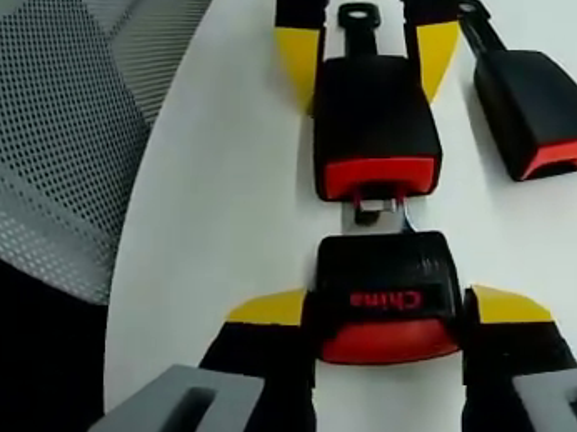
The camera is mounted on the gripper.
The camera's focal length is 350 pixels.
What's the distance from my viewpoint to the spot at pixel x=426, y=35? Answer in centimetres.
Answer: ~13.6 centimetres
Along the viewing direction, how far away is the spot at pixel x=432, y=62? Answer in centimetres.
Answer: ~14.3 centimetres
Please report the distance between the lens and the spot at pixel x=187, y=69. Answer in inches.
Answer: ~8.4 inches
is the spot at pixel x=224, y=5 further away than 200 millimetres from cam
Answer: yep
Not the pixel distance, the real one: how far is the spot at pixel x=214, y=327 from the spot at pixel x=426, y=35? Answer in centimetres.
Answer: ~15.9 centimetres
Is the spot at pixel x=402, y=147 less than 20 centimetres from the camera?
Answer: yep
